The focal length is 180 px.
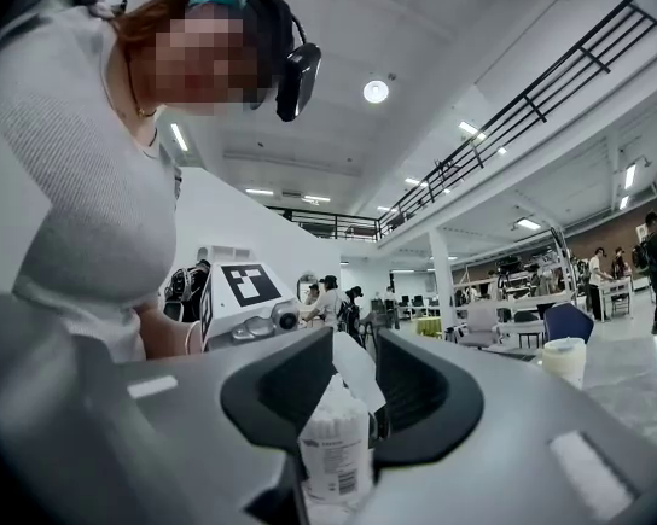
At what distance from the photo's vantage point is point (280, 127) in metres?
4.644

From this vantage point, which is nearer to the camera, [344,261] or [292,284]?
[292,284]

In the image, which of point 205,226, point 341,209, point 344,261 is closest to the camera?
point 205,226

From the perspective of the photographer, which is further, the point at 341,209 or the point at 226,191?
the point at 341,209

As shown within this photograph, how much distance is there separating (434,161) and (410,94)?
2590 millimetres

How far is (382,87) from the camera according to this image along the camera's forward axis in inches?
100.42

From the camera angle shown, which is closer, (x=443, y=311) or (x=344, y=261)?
(x=443, y=311)

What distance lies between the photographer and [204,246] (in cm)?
294.5

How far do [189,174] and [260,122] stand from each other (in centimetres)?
285.5

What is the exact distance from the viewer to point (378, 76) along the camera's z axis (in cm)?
287.5

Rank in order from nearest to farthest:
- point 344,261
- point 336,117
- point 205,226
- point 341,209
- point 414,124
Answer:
point 205,226, point 414,124, point 336,117, point 344,261, point 341,209

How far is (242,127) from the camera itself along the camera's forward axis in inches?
179.23

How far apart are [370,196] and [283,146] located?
366.9 cm

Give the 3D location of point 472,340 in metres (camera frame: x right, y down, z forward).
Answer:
(1.769, 1.056, 1.825)

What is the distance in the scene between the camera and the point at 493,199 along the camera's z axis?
206.2 centimetres

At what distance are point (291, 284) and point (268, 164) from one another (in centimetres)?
523.3

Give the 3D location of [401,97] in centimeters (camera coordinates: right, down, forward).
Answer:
(172.0, -411.0, 321.8)

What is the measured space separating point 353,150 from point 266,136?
2.902 m

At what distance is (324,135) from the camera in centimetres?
489.4

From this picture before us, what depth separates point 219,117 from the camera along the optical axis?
409.1cm

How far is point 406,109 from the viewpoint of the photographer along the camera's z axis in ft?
11.497

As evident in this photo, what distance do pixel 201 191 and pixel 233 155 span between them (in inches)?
147.41

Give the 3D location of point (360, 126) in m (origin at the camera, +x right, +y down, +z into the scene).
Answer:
(0.843, -3.956, 4.375)
